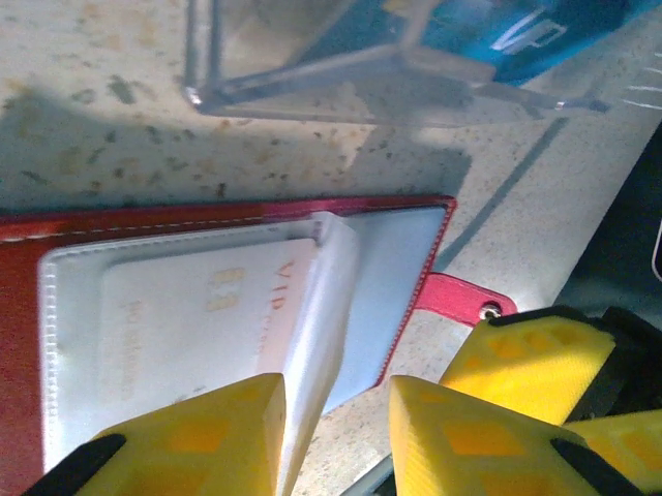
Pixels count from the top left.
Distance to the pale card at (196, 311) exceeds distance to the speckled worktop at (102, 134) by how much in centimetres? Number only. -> 2.2
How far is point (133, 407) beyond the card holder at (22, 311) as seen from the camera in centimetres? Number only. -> 2.4
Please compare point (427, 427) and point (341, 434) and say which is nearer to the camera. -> point (427, 427)
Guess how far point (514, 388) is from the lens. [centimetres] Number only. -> 12.5
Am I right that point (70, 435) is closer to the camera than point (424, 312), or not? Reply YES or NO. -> YES
